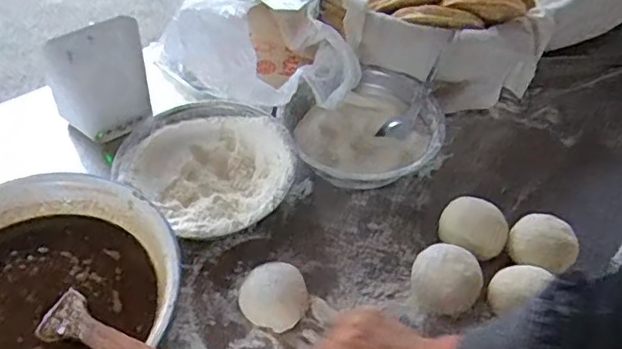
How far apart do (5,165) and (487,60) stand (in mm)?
606

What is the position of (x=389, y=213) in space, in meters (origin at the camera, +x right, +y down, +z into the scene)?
(0.089, 0.044, 0.636)

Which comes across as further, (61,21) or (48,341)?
(61,21)

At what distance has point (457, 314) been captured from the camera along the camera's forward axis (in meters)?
0.54

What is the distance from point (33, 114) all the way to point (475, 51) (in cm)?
55.8

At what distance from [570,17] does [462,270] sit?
0.46 meters

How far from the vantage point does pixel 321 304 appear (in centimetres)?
56.1

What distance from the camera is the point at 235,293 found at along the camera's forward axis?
0.57m

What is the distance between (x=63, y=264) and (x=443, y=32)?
0.48 meters

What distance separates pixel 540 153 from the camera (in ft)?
2.32

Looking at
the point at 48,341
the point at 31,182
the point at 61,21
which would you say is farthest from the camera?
the point at 61,21

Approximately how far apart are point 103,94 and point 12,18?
1854mm

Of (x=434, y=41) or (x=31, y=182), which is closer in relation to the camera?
(x=31, y=182)

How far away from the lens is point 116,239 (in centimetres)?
55.4

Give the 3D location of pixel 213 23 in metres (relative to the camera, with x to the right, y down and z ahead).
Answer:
(-0.089, -0.139, 0.519)

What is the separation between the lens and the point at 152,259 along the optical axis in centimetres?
53.5

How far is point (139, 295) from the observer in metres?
0.52

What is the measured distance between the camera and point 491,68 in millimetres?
706

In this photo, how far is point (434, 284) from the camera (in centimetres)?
54.3

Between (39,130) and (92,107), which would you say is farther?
(39,130)

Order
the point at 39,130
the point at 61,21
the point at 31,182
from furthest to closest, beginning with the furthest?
the point at 61,21
the point at 39,130
the point at 31,182

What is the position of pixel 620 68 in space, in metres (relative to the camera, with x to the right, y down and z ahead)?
(0.435, -0.150, 0.796)

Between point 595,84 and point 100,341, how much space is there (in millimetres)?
690
